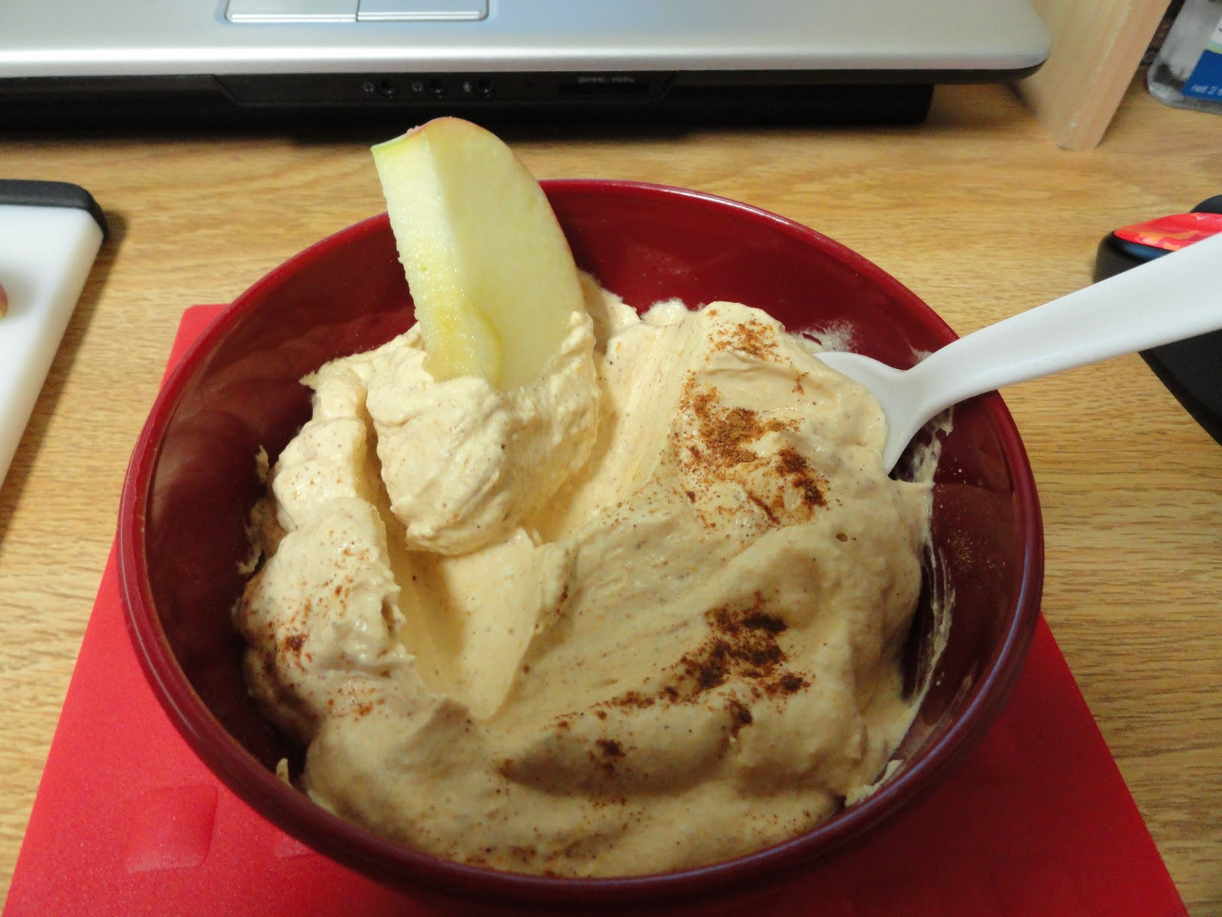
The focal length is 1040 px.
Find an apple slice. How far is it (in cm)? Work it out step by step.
Position in the image: (478, 252)
Endpoints: (429, 122), (527, 382)
Span in the image = √((527 - 429)² + (382 - 122)²) = 278 px
Physical span ≈ 5.4 cm
Distance = focal length · physical span / span in the image = 1040 · 5.4 / 278 = 20.2 cm
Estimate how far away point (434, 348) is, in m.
0.201
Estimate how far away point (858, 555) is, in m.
0.187
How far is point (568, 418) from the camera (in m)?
0.211
